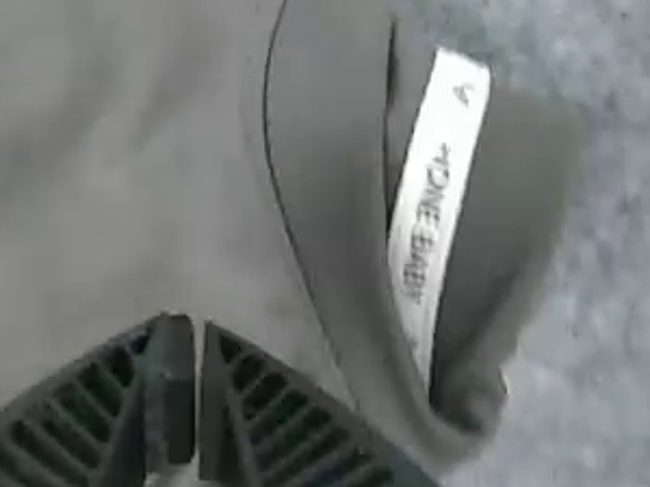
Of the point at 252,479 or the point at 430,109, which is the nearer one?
the point at 252,479

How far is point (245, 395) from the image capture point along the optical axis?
0.395ft

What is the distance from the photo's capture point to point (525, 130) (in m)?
0.19

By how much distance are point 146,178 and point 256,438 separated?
7.2cm

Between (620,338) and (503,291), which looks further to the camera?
(620,338)

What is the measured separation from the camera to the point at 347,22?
17.7 centimetres

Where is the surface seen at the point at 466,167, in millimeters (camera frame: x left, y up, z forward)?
(-26, 14, 180)

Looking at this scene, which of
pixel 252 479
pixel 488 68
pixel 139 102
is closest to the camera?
pixel 252 479

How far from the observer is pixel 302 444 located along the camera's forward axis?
0.372 feet

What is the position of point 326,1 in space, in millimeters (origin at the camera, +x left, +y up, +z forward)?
(0, 45, 178)

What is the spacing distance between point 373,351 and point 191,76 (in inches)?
2.36

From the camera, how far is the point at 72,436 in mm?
110

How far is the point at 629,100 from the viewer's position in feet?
0.65

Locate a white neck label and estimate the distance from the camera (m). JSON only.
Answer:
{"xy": [434, 211], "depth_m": 0.179}

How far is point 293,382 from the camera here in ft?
0.40

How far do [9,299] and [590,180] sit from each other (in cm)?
11.5

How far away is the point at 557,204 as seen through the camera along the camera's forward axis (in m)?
0.20
